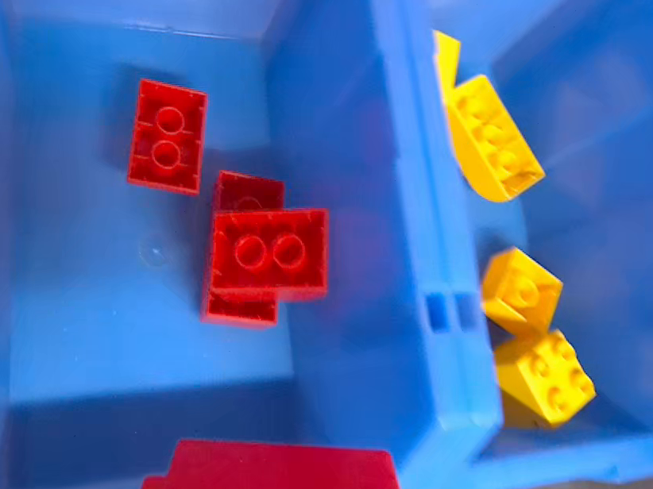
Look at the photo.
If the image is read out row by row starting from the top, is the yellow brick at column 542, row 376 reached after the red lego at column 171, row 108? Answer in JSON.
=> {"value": "yes"}
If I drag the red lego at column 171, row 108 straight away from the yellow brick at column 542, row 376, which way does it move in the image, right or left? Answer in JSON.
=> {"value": "left"}
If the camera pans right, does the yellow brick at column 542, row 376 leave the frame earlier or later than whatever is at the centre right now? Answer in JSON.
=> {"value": "later"}
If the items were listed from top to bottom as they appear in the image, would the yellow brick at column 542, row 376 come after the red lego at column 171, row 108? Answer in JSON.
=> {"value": "yes"}
